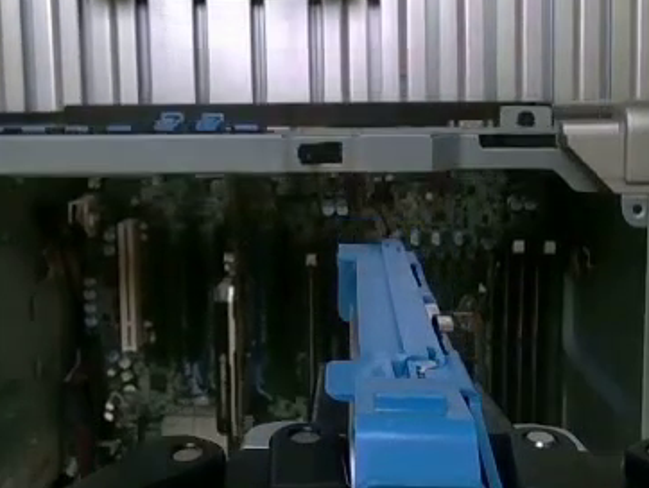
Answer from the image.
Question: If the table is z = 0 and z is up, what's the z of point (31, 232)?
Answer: 62 millimetres.

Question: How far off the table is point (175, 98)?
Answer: 0 millimetres.

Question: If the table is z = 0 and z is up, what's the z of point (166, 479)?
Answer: 379 millimetres.

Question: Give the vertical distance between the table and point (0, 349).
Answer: 102 millimetres.

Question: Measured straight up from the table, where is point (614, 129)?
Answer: 158 millimetres.

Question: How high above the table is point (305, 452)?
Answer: 367 millimetres.

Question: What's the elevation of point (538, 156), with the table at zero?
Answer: 147 millimetres.

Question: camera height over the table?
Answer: 479 millimetres.

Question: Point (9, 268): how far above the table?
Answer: 89 millimetres.

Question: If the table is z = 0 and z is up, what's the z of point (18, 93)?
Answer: 0 millimetres.

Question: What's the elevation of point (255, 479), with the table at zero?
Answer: 368 millimetres.

